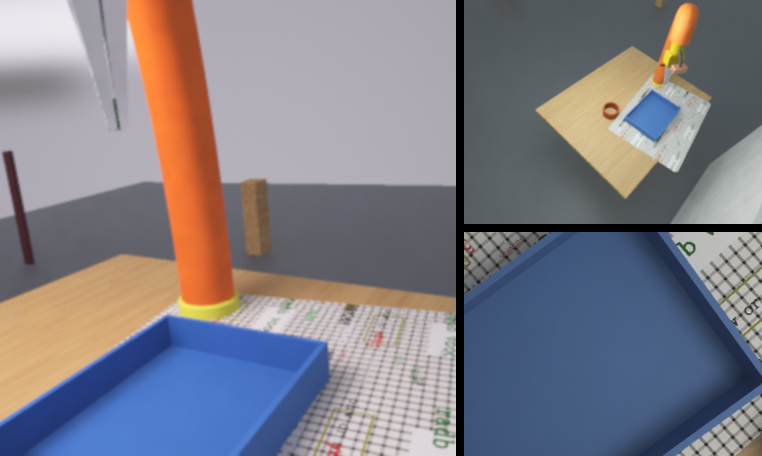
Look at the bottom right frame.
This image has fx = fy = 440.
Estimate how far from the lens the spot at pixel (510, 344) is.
395 mm.
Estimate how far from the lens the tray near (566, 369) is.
400 mm.
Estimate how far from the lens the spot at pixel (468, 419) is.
394 mm.
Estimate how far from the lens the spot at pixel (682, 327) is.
409 mm.
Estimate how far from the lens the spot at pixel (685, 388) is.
411 mm.
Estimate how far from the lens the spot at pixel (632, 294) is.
404 mm.
